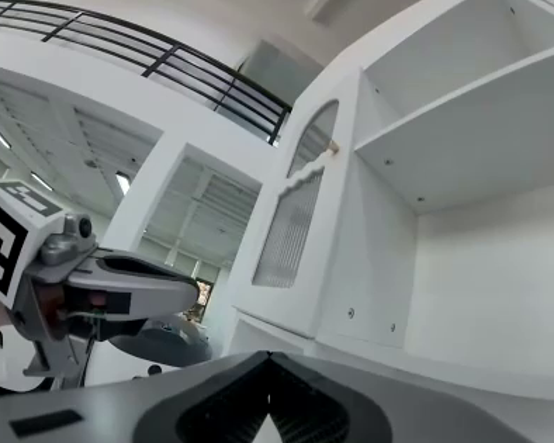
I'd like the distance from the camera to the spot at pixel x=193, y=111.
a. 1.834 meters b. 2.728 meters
a
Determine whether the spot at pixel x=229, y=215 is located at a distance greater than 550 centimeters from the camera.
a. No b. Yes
a
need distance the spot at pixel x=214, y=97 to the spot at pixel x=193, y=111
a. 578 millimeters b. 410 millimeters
a
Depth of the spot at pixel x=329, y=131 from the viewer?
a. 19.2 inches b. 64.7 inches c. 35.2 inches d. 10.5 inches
a
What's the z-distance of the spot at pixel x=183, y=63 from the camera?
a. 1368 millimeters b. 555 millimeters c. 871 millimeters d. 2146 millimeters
d
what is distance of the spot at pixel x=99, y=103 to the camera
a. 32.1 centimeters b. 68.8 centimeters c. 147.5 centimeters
c
